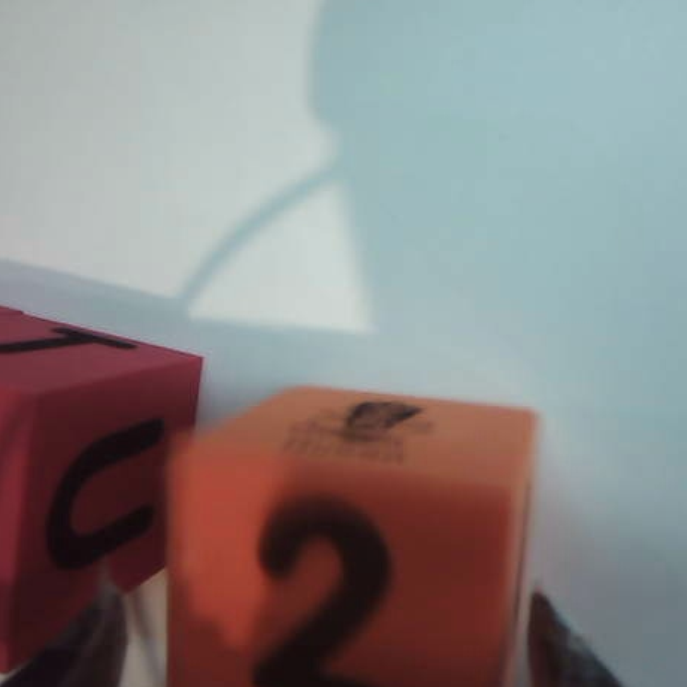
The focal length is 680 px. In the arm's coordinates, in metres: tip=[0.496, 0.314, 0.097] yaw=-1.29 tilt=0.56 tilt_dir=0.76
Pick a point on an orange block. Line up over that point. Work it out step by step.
Orange block: at (351, 542)
Spot straight below the gripper: (324, 608)
Error right in the picture ≈ 0.005 m
Error up in the picture ≈ 0.010 m
Picture right, in the arm's axes = (cos(yaw), sin(yaw)) = (cos(-1.29), sin(-1.29)) = (0.277, -0.961)
Picture up, in the arm's axes = (-sin(yaw), cos(yaw)) = (0.961, 0.277)
Move = error right · picture right + error up · picture up = 0.005 · (0.277, -0.961) + 0.010 · (0.961, 0.277) = (0.011, -0.002) m
Goal = tip + move = (0.496, 0.314) + (0.011, -0.002) = (0.507, 0.312) m
Distance to move = √(0.011² + (-0.002)²) = 0.011 m
Lined up before the move (within 0.02 m)? 0.011 < 0.02, so yes
